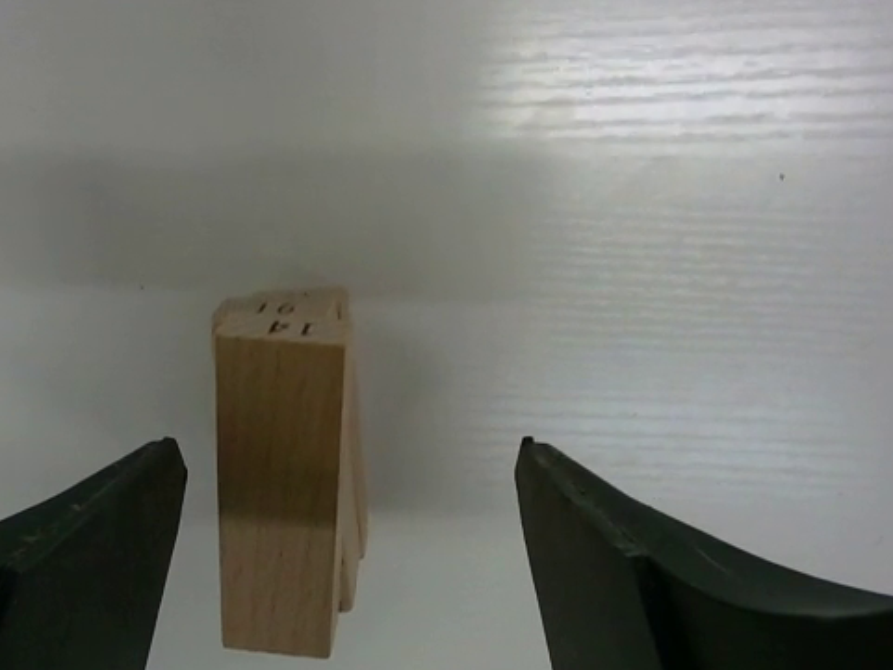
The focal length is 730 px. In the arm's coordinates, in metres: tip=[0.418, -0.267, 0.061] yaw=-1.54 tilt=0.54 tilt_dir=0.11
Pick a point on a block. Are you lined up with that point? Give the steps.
Block: at (290, 455)
Where the gripper would land: (345, 455)
Offset right in the picture ≈ -0.011 m
Offset up in the picture ≈ 0.003 m
Picture right, in the arm's axes = (cos(yaw), sin(yaw)) = (cos(-1.54), sin(-1.54)) = (0.031, -1.000)
Picture up, in the arm's axes = (-sin(yaw), cos(yaw)) = (1.000, 0.031)
Move = offset right * picture right + offset up * picture up = -0.011 * (0.031, -1.000) + 0.003 * (1.000, 0.031) = (0.003, 0.011) m
Target = tip + move = (0.418, -0.267) + (0.003, 0.011) = (0.421, -0.256) m
Length of the move = sqrt(0.003^2 + 0.011^2) = 0.011 m
Lined up (within 0.02 m)? 0.011 < 0.02, so yes
